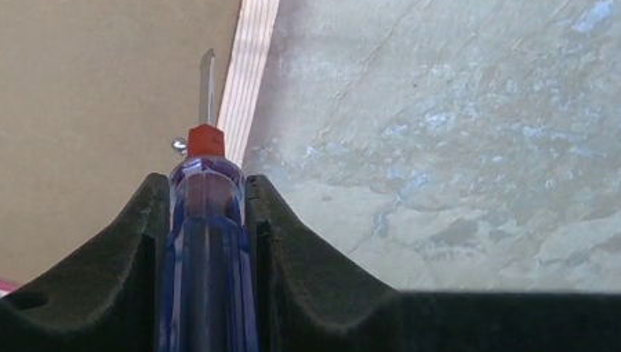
**Question:** Depth estimate for the blue-handled screwdriver seen at (207, 254), please. A rough figure will do.
**Answer:** Approximately 11 centimeters

**Question:** Range to the spot at pixel (148, 267)? A rough figure will do.
**Answer:** Approximately 9 centimeters

**Question:** Is the spot at pixel (279, 36) less than 50 centimeters out from the lens?
**Answer:** Yes

**Question:** Say which is more distant from the camera: the spot at pixel (327, 102) or the spot at pixel (570, 278).
**Answer:** The spot at pixel (570, 278)

**Question:** How far off is the spot at pixel (336, 137) from whoever took this picture? A rough figure will do.
**Answer:** Approximately 28 centimeters

**Question:** Estimate depth: the spot at pixel (297, 142). A rough figure will do.
**Answer:** Approximately 28 centimeters

**Question:** camera to the spot at pixel (384, 72) distance pls
A rough figure will do.
**Answer:** Approximately 26 centimeters

